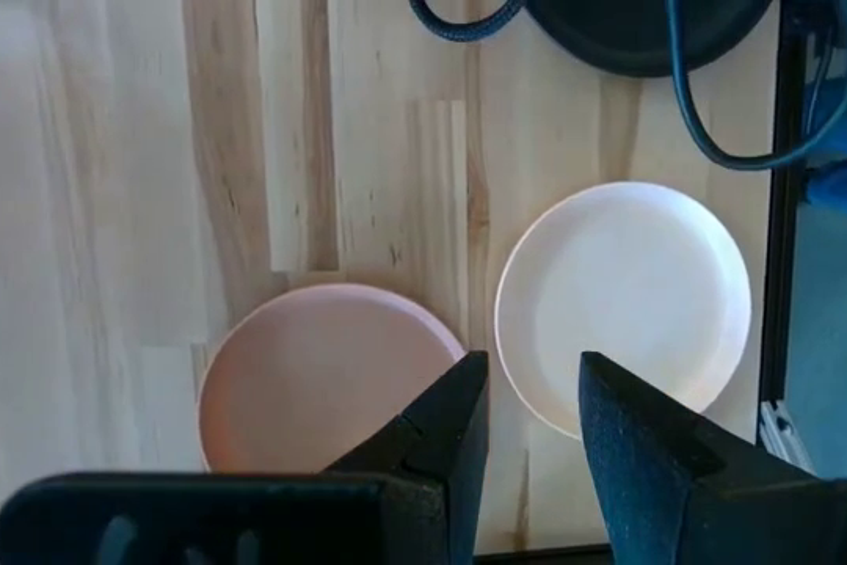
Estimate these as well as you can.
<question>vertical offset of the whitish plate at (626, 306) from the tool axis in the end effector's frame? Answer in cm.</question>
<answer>8.6 centimetres down</answer>
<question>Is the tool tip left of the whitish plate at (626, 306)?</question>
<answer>yes</answer>
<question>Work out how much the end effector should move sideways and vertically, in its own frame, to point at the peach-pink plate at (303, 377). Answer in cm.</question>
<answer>14.3 centimetres to the left; 12.3 centimetres down</answer>
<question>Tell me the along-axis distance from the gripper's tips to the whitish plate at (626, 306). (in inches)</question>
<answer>9.9 inches</answer>
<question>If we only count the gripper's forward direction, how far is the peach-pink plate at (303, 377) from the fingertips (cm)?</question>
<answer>21.2 centimetres</answer>
